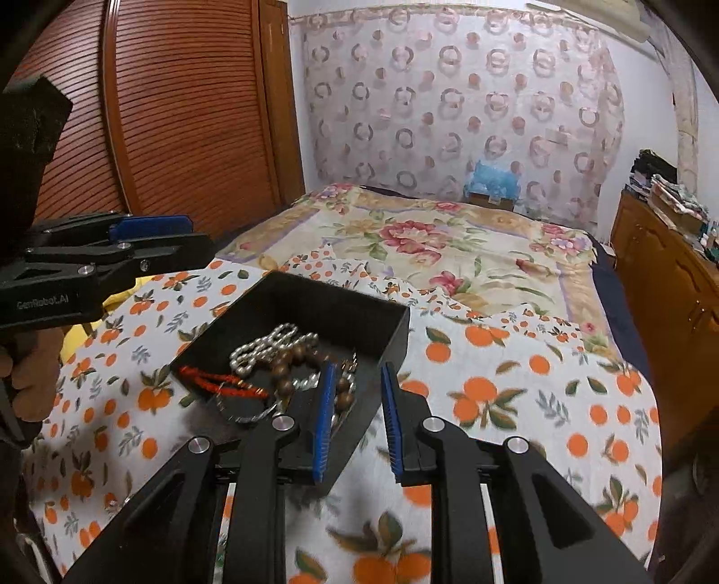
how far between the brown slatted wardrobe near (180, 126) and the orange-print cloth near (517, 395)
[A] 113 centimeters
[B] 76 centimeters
[A]
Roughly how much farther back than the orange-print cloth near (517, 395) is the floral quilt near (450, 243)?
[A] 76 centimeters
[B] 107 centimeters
[A]
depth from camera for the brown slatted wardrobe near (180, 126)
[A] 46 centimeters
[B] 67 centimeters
[B]
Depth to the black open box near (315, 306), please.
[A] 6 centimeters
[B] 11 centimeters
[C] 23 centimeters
[C]
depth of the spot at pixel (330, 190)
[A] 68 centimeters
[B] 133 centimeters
[B]
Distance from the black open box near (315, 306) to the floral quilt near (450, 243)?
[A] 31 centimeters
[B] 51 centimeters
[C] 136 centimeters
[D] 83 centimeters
[D]
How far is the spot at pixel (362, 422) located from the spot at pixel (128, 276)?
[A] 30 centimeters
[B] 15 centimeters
[B]
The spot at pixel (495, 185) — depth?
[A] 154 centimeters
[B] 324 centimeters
[A]
